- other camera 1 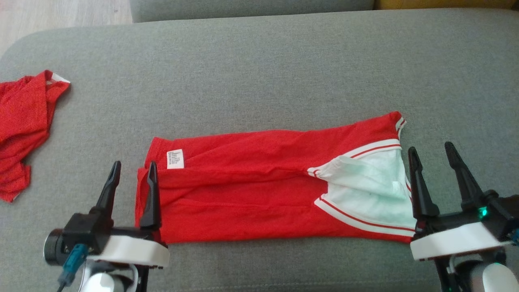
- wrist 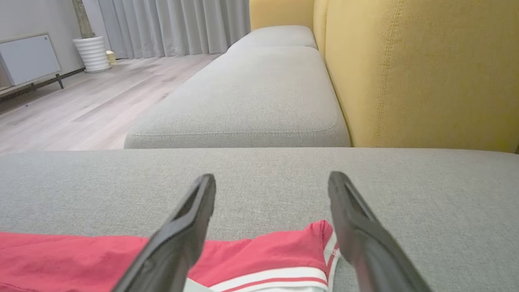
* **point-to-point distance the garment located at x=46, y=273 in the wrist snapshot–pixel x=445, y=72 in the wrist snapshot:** 61.3 cm.
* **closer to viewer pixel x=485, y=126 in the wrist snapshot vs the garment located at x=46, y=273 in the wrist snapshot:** The garment located at x=46, y=273 in the wrist snapshot.
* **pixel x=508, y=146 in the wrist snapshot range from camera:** 52.6 cm.
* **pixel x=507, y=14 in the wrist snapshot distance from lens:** 42.7 cm.
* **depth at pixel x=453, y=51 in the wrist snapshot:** 45.9 cm.
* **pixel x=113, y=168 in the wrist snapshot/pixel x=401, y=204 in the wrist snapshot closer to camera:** Pixel x=401, y=204 in the wrist snapshot.
